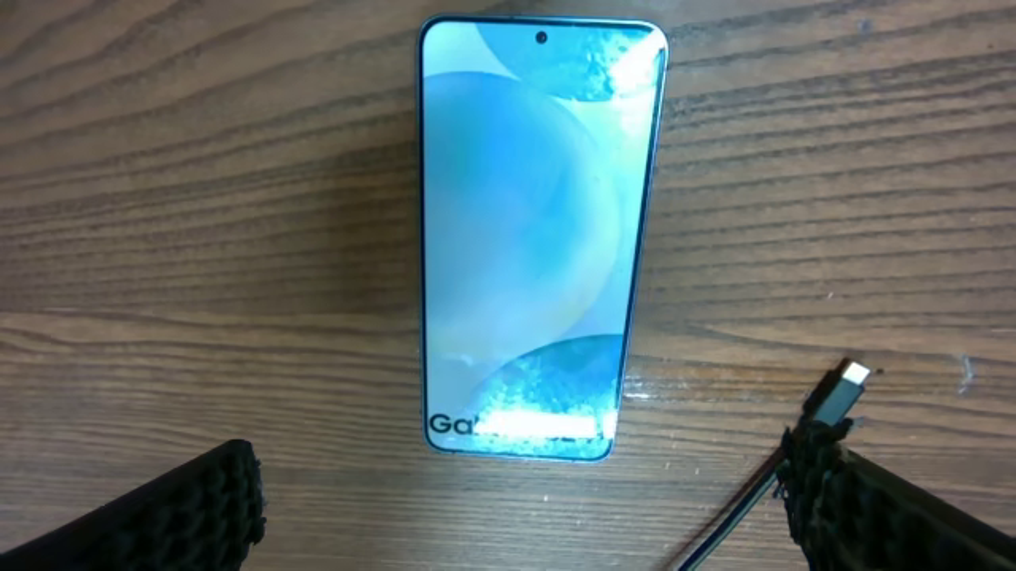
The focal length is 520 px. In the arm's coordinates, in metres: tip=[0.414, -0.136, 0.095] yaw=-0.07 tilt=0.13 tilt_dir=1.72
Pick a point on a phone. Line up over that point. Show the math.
Phone: at (540, 238)
Going straight down, the gripper lands at: (514, 297)
Error right in the image ≈ 0.008 m
Error up in the image ≈ 0.022 m
Image right, in the arm's axes = (cos(yaw), sin(yaw)) = (cos(-0.07), sin(-0.07)) = (0.998, -0.070)
Image up, in the arm's axes = (-sin(yaw), cos(yaw)) = (0.070, 0.998)
Move = error right * image right + error up * image up = 0.008 * (0.998, -0.070) + 0.022 * (0.070, 0.998) = (0.010, 0.021) m
Goal = tip + move = (0.414, -0.136) + (0.010, 0.021) = (0.424, -0.115) m
Distance to move = sqrt(0.010^2 + 0.021^2) = 0.023 m
Lined up to begin with (within 0.02 m)? 0.023 >= 0.02, so no
